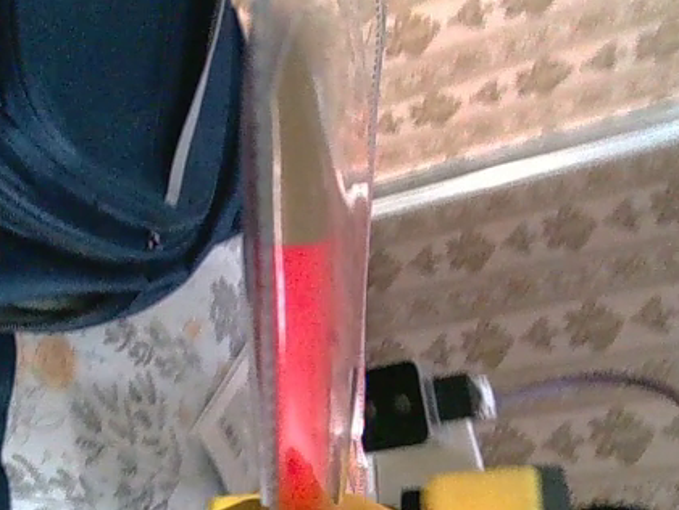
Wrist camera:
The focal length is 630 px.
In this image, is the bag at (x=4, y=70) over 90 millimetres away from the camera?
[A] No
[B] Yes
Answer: [B]
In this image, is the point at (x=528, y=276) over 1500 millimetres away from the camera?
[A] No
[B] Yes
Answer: [A]
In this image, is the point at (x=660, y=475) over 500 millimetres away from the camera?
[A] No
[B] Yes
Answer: [B]
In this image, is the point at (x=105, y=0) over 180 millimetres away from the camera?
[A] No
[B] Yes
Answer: [B]
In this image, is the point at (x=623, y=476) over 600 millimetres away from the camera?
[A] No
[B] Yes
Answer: [B]
